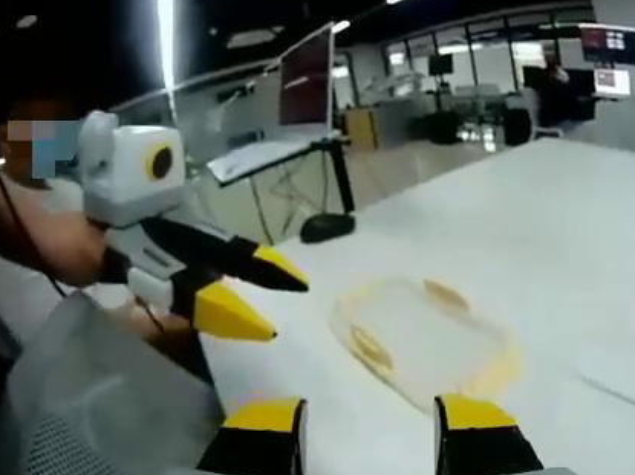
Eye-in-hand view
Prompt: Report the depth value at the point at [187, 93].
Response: 4.98 m

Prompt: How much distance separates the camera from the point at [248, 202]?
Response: 1.11 m

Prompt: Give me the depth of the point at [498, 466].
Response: 0.06 m

